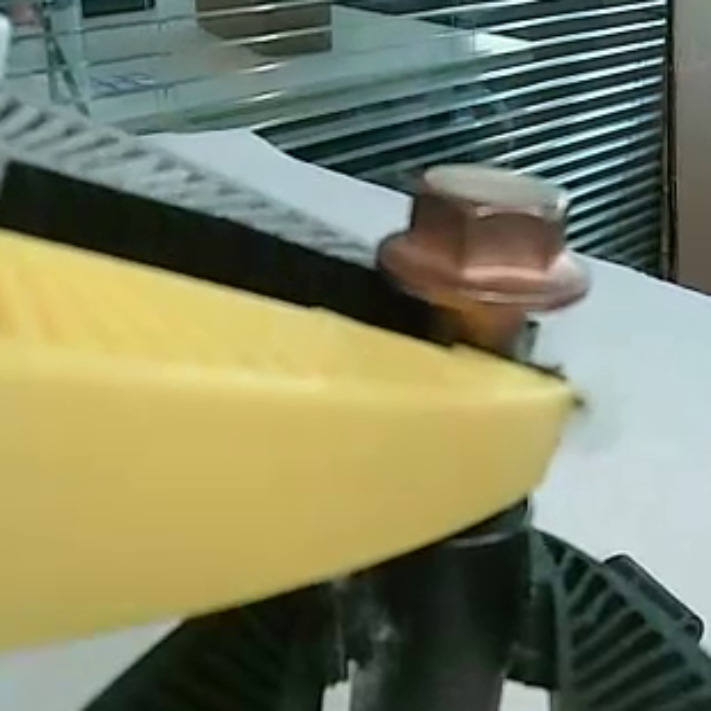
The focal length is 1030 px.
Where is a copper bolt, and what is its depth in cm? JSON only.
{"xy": [485, 255], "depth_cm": 9.1}
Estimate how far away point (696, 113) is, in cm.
116.4
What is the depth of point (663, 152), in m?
1.20
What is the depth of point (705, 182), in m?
1.21
